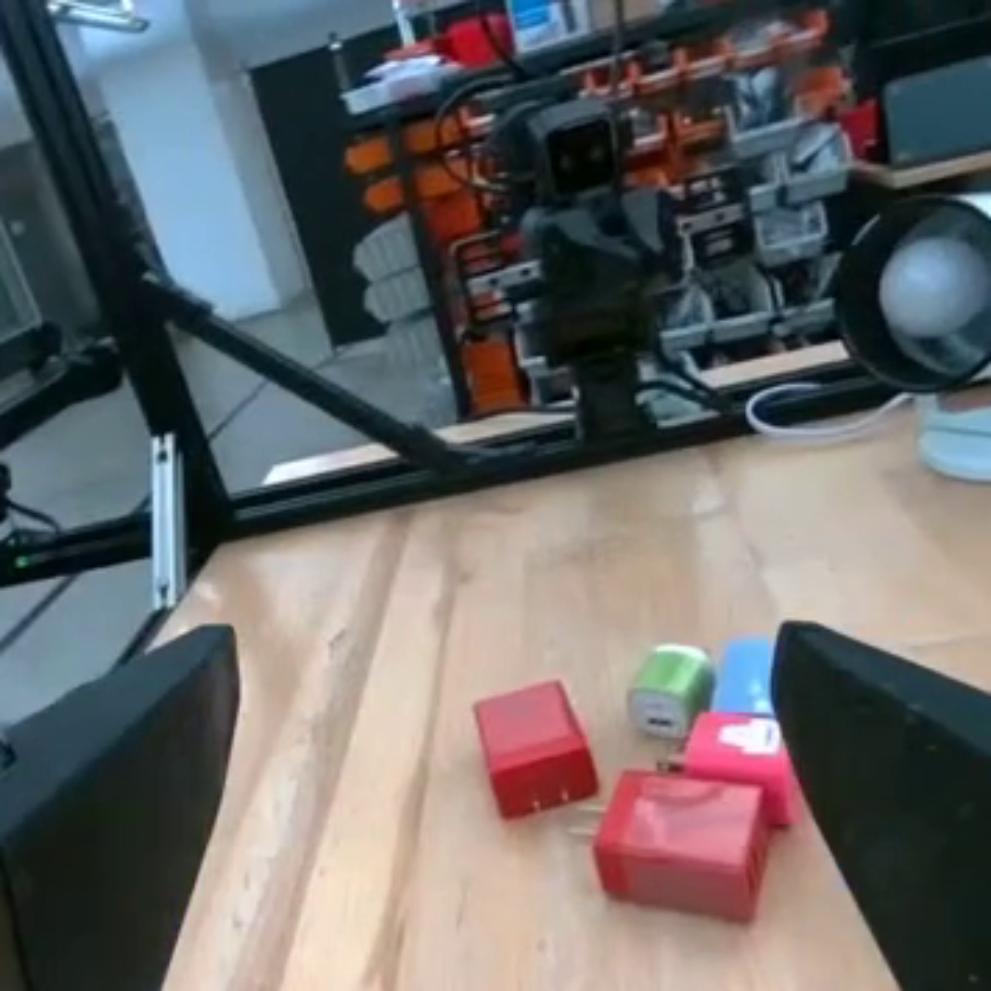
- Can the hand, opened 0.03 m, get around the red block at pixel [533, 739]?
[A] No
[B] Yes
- [A]
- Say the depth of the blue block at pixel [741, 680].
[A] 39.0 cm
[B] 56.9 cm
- [A]
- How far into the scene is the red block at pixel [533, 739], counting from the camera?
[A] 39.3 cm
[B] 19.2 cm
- [A]
